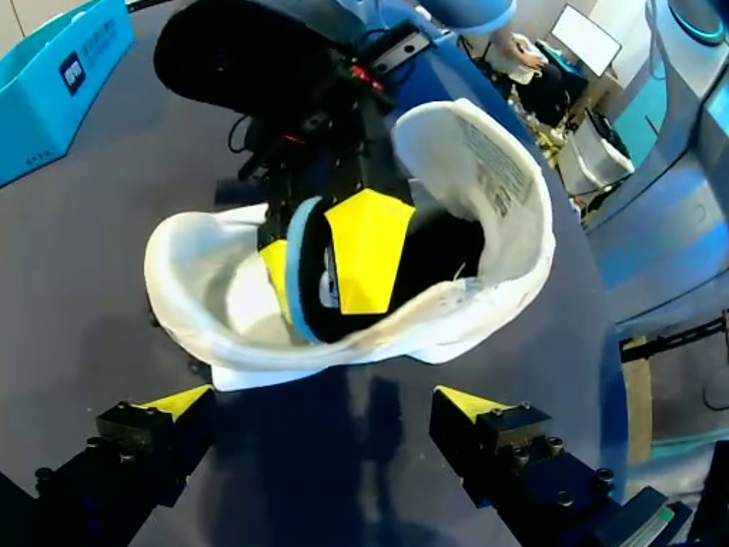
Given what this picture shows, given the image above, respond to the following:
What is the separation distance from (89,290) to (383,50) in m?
0.269

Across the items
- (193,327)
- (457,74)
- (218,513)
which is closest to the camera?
(193,327)

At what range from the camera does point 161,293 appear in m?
0.090

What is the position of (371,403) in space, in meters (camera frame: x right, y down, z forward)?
(0.007, 0.089, 0.195)

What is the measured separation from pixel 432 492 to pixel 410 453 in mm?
40

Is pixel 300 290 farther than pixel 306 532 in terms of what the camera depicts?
No

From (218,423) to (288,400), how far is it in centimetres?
5.2

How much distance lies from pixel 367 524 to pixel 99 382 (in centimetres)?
22.6

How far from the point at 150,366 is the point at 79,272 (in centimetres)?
11.8

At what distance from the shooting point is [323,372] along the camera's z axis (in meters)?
0.197

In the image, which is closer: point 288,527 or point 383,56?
point 383,56

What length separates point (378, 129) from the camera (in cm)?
10.4

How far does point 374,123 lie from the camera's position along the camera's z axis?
4.11 inches

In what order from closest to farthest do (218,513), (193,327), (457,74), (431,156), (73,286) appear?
(193,327) < (431,156) < (218,513) < (73,286) < (457,74)

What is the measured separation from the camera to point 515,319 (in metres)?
0.245

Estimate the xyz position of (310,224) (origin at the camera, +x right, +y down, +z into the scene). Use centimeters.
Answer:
(-2.0, -1.9, 11.3)

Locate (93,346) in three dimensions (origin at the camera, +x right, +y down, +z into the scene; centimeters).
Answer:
(-20.8, 5.7, 15.9)

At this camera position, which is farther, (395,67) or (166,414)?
(395,67)

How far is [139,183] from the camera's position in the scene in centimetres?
21.9

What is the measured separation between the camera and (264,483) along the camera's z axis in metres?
0.158

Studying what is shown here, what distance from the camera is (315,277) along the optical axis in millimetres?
116

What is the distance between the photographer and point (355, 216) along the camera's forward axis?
9.7 centimetres

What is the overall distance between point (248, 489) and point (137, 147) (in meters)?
0.336
